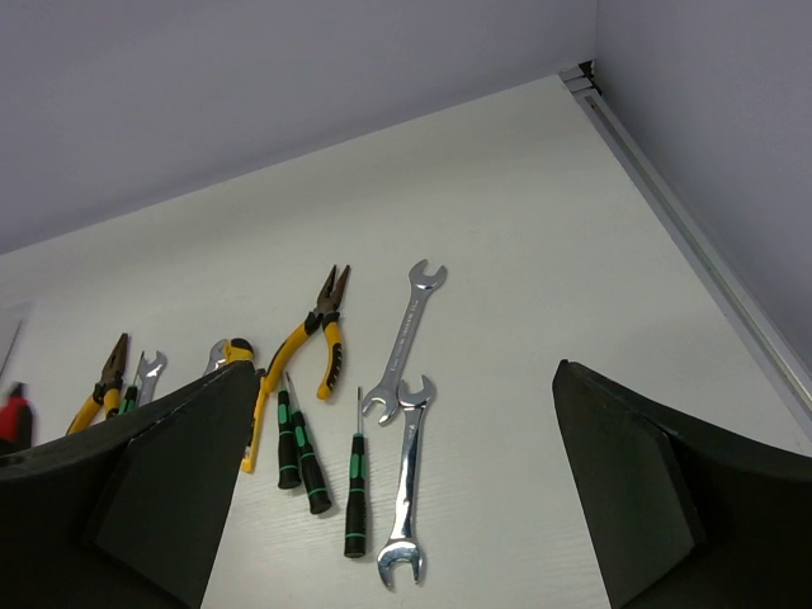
Along the image's vertical axis, the black-and-green screwdriver seen at (x=357, y=501) is displaced from the wrench seen at (x=424, y=284) in this direction: down.
Sideways direction for the black-and-green screwdriver seen at (x=357, y=501) to reach alignment with the gripper, in image terms: right.
To line up with the wrench seen at (x=424, y=284), the gripper should sidestep right.
